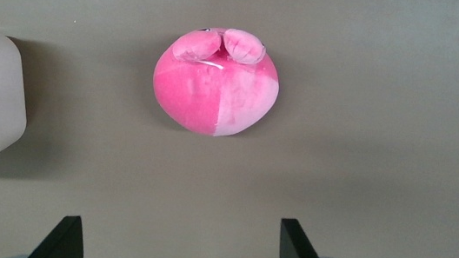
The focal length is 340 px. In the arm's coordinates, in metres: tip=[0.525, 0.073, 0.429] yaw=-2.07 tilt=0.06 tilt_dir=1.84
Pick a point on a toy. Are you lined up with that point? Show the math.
Toy: at (216, 90)
Going straight down, the gripper lands at: (207, 113)
Offset right in the image ≈ 0.013 m
Offset up in the image ≈ 0.032 m
Image right, in the arm's axes = (cos(yaw), sin(yaw)) = (cos(-2.07), sin(-2.07)) = (-0.479, -0.878)
Image up, in the arm's axes = (-sin(yaw), cos(yaw)) = (0.878, -0.479)
Move = offset right × image right + offset up × image up = 0.013 × (-0.479, -0.878) + 0.032 × (0.878, -0.479) = (0.022, -0.027) m
New position = tip + move = (0.525, 0.073) + (0.022, -0.027) = (0.547, 0.046) m
Distance to move = √(0.022² + (-0.027)²) = 0.035 m
Lined up (within 0.02 m)? 0.035 ≥ 0.02, so no
